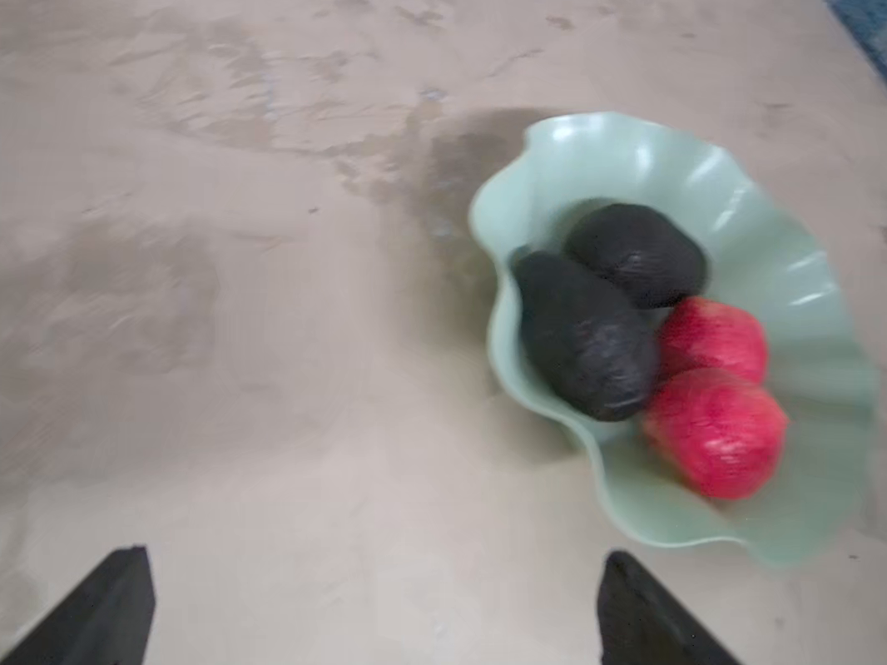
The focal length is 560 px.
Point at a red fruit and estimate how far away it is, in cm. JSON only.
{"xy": [714, 422], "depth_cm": 25.7}
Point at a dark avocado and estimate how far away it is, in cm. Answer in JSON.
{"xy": [626, 242], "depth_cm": 31.2}
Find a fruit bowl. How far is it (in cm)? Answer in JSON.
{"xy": [592, 159], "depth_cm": 32.8}
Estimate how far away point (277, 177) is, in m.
0.34
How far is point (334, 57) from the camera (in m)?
0.39
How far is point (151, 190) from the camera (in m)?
0.31
